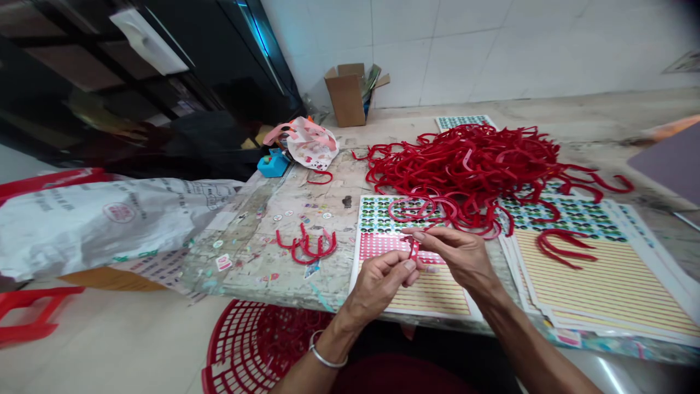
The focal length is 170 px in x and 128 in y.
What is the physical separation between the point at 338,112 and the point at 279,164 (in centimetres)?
45.2

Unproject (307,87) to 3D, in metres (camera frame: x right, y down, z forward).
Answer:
(-0.260, -0.799, 0.955)

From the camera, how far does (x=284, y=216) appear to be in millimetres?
506

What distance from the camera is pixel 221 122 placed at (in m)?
0.916

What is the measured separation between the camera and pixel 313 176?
62.4 centimetres

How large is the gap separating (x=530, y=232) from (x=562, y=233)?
57 millimetres

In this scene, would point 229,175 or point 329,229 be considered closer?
point 329,229

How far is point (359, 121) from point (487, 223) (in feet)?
2.556

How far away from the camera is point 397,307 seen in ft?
1.012

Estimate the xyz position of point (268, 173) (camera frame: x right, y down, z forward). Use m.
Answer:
(-0.310, -0.105, 0.622)

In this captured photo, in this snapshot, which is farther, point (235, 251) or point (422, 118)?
point (422, 118)

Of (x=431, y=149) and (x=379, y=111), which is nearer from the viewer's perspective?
(x=431, y=149)

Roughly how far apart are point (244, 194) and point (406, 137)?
71.0 cm

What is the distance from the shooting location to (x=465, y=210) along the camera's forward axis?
0.412 metres

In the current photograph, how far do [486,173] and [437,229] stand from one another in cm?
23.8

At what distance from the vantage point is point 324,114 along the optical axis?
3.496 ft

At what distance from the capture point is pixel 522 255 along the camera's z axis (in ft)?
1.164

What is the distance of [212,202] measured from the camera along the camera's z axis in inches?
31.61

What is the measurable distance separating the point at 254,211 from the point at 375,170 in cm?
42.0

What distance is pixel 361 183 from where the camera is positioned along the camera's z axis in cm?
57.1

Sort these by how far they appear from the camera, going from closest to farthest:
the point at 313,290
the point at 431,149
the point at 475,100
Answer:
the point at 313,290 → the point at 431,149 → the point at 475,100

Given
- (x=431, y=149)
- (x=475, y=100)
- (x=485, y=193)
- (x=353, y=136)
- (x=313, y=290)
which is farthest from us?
(x=475, y=100)

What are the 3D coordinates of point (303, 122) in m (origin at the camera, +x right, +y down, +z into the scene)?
(-0.174, -0.339, 0.598)
